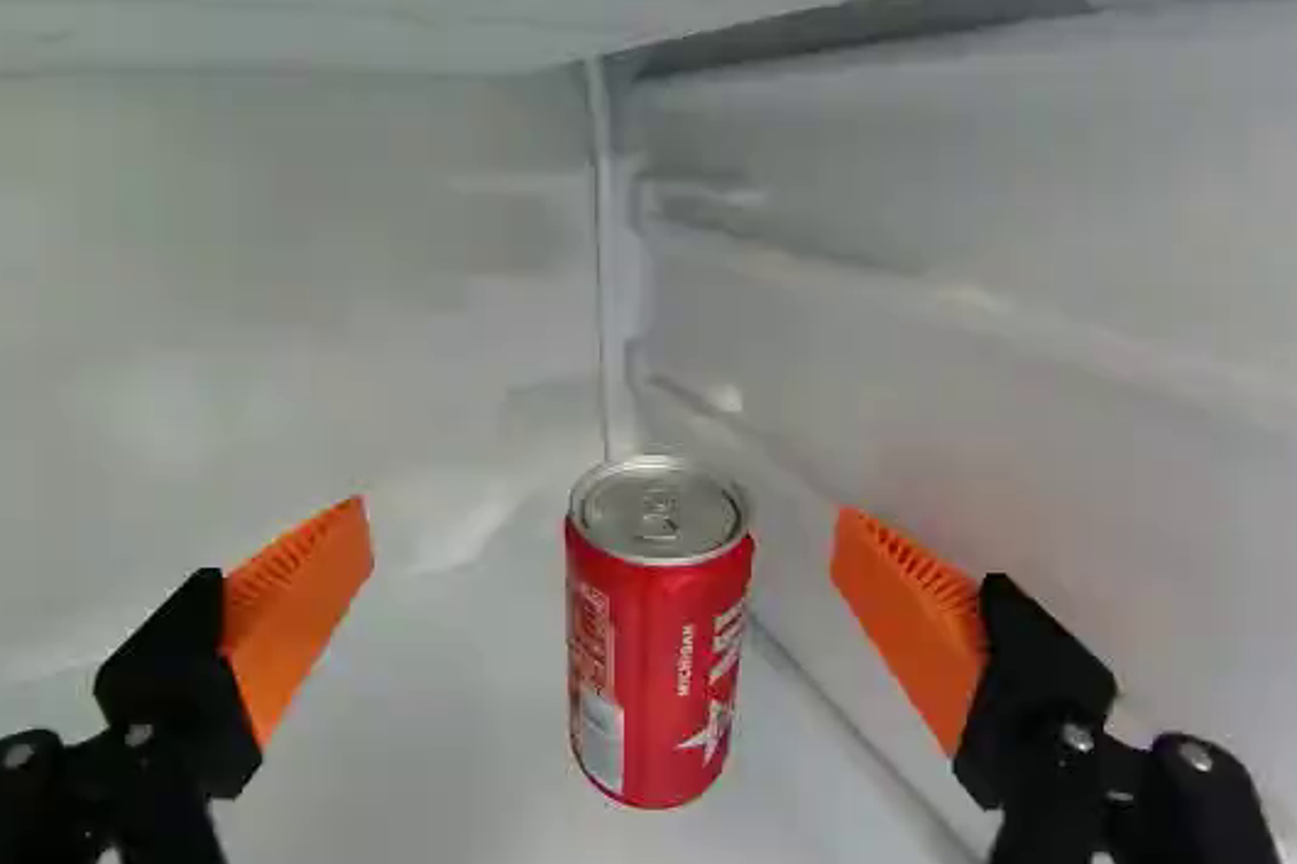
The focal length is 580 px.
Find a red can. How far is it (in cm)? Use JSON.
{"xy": [659, 539], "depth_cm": 16.3}
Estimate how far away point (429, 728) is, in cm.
23.3
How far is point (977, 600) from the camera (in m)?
0.128
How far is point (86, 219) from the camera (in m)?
0.217
